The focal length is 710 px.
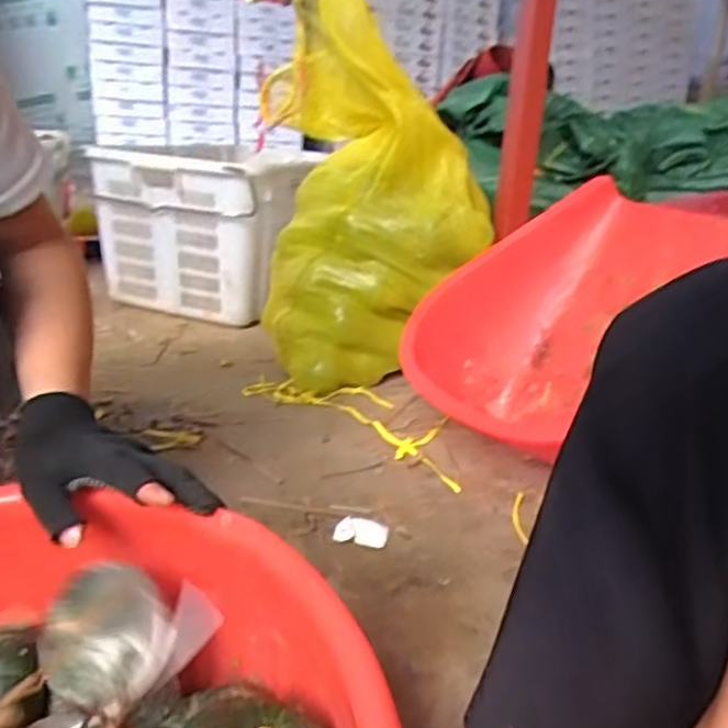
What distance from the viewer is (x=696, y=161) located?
2.016 meters

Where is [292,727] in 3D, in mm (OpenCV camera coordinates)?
(-43, 217, 418)

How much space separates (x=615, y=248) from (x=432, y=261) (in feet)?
0.970

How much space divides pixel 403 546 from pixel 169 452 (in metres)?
0.373

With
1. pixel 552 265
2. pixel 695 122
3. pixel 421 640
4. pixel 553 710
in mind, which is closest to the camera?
pixel 553 710

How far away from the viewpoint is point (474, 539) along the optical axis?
0.838 meters

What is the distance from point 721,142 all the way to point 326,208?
4.649ft

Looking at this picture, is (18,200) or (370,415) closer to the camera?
(18,200)

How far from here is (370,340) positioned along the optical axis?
122.5 cm

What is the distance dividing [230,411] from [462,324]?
0.389 m

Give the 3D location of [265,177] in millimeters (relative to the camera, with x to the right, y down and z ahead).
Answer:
(-188, -355, 1387)

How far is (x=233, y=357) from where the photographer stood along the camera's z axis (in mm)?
1364

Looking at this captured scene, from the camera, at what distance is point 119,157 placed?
1.508 m

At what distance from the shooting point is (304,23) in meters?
1.125

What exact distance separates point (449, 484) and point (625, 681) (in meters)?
0.619

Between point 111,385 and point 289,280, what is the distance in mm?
344

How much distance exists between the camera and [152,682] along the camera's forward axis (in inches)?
18.25

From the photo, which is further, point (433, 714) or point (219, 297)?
point (219, 297)

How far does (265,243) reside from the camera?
1484mm

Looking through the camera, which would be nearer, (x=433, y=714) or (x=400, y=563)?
(x=433, y=714)

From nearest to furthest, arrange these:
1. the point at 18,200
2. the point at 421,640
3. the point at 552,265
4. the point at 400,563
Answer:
the point at 18,200 < the point at 421,640 < the point at 400,563 < the point at 552,265

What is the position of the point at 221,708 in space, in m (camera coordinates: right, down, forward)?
(-0.086, 0.209, 0.425)

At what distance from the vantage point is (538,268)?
1088 millimetres
